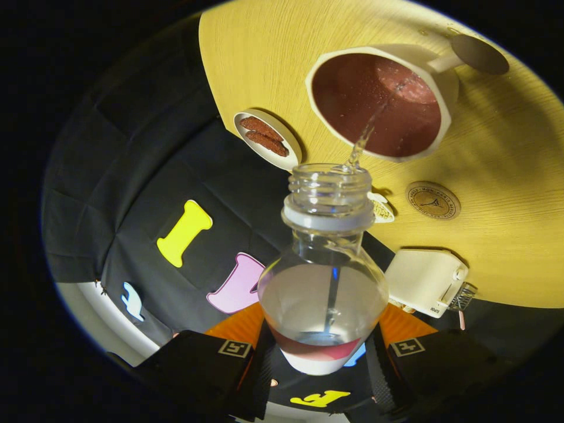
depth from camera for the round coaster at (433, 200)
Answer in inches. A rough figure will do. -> 9 inches
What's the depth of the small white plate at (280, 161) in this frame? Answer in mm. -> 487 millimeters
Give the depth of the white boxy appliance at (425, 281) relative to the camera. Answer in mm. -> 285 millimeters
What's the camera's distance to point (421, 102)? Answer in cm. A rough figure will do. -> 11 centimeters
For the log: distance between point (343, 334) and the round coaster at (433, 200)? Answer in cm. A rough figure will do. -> 27 centimeters
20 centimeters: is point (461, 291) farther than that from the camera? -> yes
